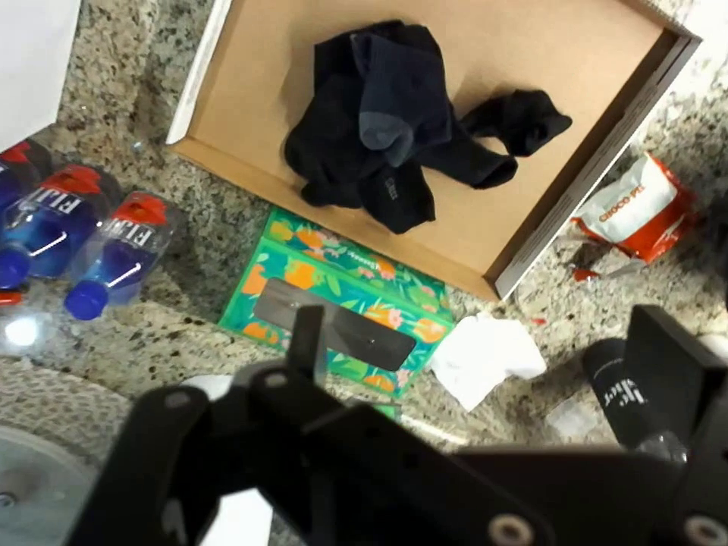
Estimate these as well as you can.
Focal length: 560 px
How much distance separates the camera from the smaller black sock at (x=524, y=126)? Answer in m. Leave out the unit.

0.535

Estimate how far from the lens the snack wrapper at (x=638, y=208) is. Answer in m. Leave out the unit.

0.592

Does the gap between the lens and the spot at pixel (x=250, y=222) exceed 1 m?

No.

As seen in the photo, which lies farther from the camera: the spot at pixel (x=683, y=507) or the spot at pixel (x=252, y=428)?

spot at pixel (x=252, y=428)

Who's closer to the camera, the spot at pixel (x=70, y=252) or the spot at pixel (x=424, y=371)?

spot at pixel (x=70, y=252)

